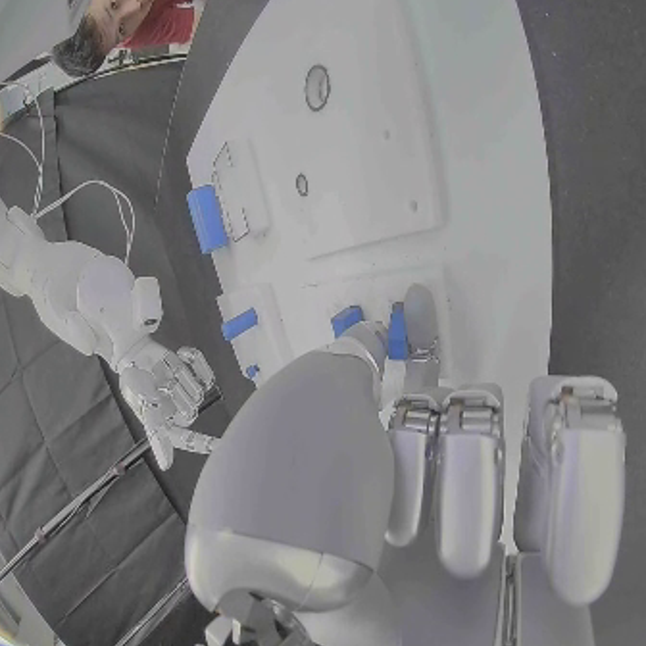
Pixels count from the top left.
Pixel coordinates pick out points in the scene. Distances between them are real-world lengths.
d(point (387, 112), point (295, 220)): 95mm
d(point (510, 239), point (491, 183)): 21mm
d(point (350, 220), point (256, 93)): 129mm
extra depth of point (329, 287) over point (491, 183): 91mm
